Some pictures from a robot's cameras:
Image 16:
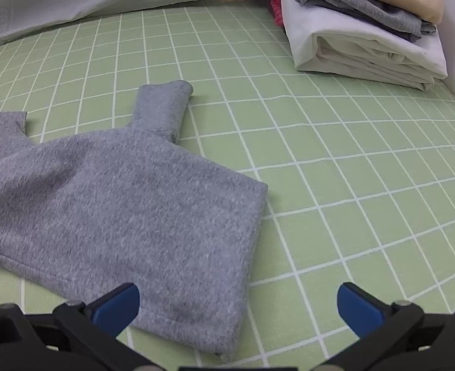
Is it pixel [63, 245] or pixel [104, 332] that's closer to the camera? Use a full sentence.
When pixel [63, 245] and pixel [104, 332] are compared by distance to the camera, the closer is pixel [104, 332].

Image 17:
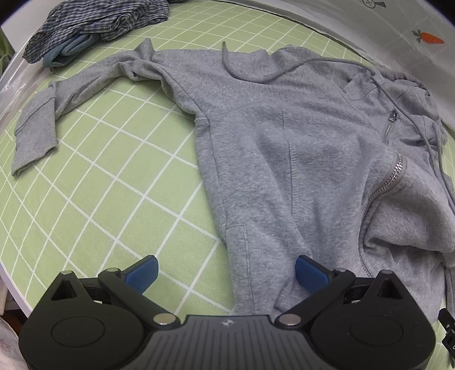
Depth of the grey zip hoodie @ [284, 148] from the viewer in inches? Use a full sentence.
Relative to the camera, the grey zip hoodie @ [284, 148] sits at a depth of 6.9 inches.

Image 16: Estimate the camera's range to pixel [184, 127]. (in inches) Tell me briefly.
Pixel [184, 127] lies at roughly 10.8 inches from the camera.

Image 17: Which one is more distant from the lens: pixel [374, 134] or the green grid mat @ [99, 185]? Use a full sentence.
In terms of distance to the camera, between pixel [374, 134] and the green grid mat @ [99, 185] the larger belongs to pixel [374, 134].

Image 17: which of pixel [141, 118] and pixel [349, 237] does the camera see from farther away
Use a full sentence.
Of pixel [141, 118] and pixel [349, 237], the one with the larger depth is pixel [141, 118].

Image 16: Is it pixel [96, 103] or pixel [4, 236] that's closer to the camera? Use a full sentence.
Pixel [96, 103] and pixel [4, 236] differ in depth, and the closer of them is pixel [4, 236].

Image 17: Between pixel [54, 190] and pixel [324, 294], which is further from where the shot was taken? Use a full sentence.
Of pixel [324, 294] and pixel [54, 190], the one farther from the camera is pixel [54, 190].

